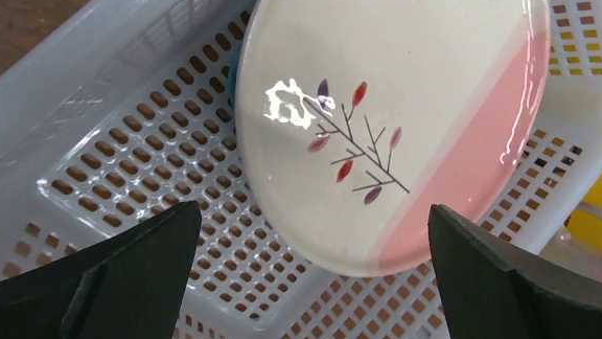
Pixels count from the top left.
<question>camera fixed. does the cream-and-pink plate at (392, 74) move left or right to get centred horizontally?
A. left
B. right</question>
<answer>A</answer>
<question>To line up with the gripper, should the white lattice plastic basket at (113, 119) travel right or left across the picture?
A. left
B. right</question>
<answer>B</answer>
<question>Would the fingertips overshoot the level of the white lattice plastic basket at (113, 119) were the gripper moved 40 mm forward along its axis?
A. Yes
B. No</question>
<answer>B</answer>
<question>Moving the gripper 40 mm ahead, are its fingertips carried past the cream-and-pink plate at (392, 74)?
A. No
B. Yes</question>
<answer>A</answer>
